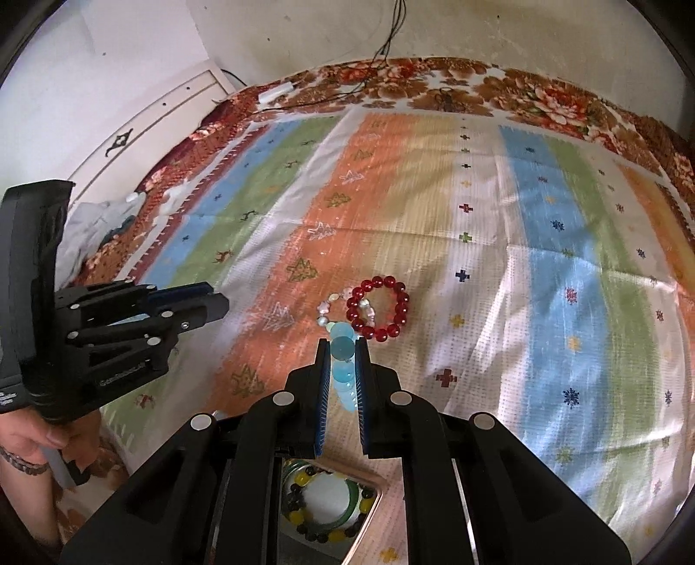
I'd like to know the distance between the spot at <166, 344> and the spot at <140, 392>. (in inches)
They're about 10.7 in apart.

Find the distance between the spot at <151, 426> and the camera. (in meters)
The depth is 0.232 m.

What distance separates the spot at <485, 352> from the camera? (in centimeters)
The depth is 22.6 cm.

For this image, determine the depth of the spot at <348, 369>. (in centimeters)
12.4 cm from the camera.

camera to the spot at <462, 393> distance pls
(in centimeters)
About 20.8 cm.

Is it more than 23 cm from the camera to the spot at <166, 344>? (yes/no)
No

